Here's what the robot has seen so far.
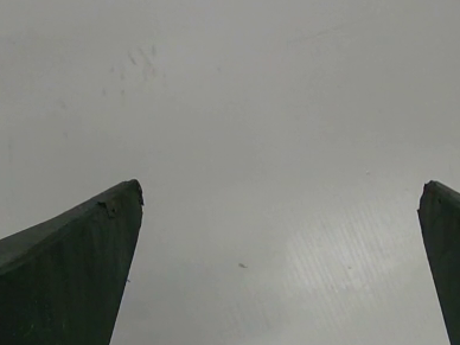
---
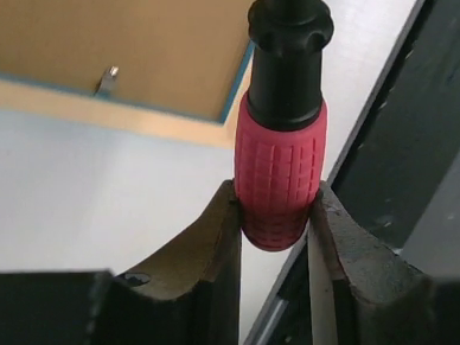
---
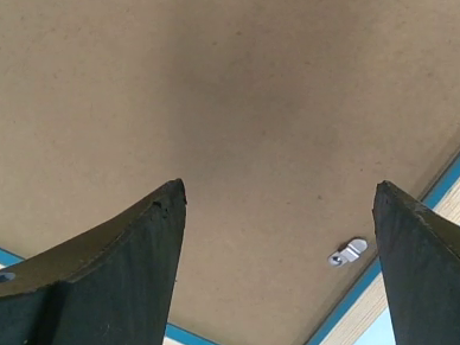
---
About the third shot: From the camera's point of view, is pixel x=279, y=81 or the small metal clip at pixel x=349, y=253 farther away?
The small metal clip at pixel x=349, y=253.
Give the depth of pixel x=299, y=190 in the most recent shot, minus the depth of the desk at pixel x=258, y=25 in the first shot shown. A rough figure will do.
-0.23 meters.
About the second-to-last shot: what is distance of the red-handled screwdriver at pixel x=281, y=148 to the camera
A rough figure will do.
0.10 meters.
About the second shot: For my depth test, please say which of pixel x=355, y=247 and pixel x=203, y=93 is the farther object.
Pixel x=203, y=93.
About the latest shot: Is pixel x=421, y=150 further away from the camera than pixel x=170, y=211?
Yes.
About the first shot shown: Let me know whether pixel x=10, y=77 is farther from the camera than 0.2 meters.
Yes.
